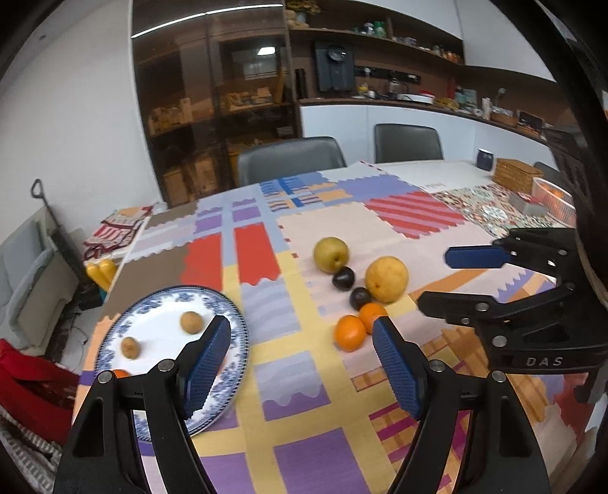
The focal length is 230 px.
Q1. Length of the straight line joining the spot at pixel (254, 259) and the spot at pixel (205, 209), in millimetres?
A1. 290 millimetres

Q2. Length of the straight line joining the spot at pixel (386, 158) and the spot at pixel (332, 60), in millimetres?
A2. 918 millimetres

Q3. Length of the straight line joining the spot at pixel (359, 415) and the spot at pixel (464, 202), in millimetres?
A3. 540 millimetres

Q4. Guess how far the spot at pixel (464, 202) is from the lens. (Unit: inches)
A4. 18.3 inches

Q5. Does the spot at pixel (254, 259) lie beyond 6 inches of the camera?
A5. Yes

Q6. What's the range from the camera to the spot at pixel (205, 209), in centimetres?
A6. 55.0 centimetres

